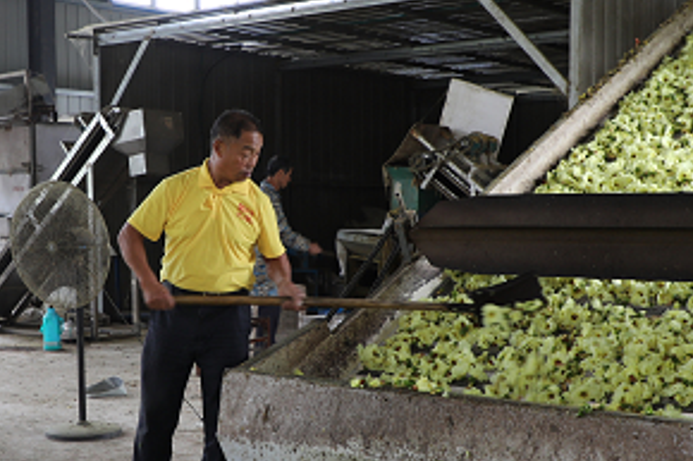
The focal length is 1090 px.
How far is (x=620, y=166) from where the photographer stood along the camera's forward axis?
605 cm

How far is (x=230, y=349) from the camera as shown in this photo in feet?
15.8

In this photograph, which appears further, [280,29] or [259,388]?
[280,29]

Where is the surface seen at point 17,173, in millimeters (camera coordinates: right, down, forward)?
(-3630, -632, 11903)

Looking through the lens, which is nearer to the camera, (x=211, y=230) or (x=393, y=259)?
(x=211, y=230)

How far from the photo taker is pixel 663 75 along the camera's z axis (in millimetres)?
7243

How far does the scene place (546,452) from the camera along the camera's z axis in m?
3.73

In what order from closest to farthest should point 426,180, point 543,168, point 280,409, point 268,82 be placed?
point 280,409 < point 543,168 < point 426,180 < point 268,82

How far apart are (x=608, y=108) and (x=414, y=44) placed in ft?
22.3

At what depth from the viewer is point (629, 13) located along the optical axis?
901cm

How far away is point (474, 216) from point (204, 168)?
4.90 ft

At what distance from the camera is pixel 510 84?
1695 centimetres

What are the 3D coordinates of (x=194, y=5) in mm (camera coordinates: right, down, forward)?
(-2554, -3738, 18424)

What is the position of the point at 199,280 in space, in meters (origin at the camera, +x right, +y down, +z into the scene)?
(-0.65, 0.22, 4.75)

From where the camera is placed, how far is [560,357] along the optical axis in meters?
4.54

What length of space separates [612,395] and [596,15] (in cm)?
505

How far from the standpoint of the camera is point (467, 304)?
4.23 meters

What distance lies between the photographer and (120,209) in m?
12.0

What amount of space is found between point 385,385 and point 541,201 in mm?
1073

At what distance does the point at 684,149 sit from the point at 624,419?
287cm

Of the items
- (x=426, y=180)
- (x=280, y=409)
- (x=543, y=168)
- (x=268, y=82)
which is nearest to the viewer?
(x=280, y=409)

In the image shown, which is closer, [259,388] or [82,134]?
[259,388]

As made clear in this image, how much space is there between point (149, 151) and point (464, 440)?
25.1 feet
